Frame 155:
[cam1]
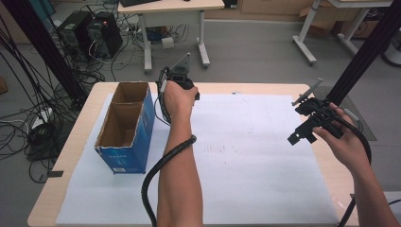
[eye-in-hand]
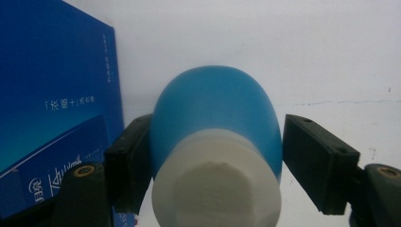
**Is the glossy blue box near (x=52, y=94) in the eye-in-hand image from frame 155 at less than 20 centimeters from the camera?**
Yes.

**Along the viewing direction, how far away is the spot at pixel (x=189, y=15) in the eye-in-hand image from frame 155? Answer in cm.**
~22 centimeters.

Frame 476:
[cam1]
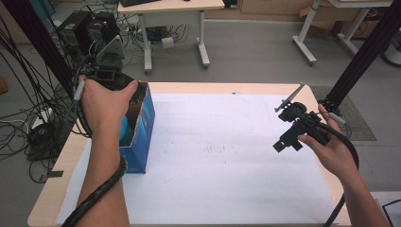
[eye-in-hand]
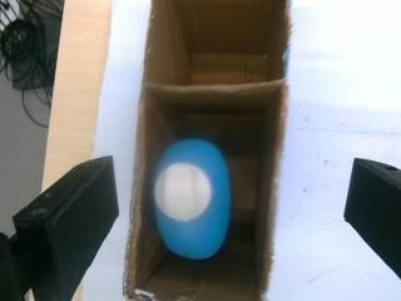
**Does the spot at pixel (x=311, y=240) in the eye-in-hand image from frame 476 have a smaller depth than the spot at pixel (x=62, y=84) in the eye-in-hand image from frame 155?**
No.

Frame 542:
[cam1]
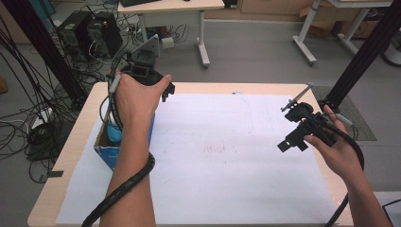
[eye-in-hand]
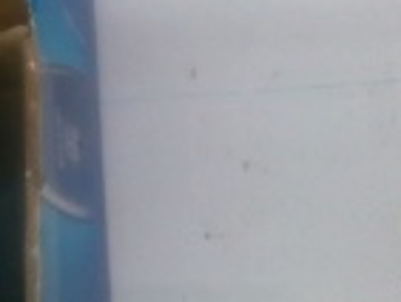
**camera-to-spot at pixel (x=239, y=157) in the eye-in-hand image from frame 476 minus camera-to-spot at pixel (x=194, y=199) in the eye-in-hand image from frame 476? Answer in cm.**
~15 centimeters.

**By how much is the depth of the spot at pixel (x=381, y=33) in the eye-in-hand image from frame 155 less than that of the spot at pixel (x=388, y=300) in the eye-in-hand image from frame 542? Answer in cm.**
12 centimeters.

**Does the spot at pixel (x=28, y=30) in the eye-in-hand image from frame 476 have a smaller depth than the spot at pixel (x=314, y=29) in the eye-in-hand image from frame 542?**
No.

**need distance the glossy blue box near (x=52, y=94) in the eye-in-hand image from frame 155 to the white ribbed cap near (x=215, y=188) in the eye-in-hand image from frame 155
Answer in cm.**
~11 centimeters.

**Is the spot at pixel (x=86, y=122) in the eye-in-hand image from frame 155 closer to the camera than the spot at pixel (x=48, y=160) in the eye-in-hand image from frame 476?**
Yes.

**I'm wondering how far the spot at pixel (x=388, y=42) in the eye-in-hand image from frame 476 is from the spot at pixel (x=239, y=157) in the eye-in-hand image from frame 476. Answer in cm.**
~23 centimeters.

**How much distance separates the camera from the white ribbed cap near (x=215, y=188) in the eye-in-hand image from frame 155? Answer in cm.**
~6 centimeters.

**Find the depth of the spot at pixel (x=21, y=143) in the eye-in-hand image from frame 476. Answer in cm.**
~118 centimeters.

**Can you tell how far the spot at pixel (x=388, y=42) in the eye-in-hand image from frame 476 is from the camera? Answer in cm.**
~32 centimeters.

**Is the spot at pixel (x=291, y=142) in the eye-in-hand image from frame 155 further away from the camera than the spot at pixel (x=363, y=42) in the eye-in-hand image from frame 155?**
No.

